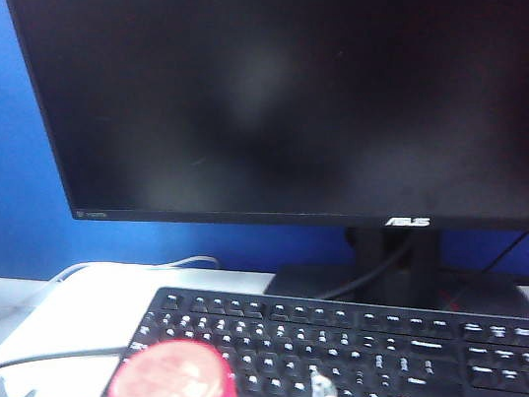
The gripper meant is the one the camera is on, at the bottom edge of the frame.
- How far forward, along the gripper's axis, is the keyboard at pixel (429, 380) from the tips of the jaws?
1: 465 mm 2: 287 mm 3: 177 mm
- 3
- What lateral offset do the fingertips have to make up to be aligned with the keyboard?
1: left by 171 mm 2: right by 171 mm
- 2
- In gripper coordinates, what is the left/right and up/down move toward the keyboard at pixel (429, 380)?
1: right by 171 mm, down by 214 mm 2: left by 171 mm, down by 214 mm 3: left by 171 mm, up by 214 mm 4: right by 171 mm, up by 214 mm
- 1
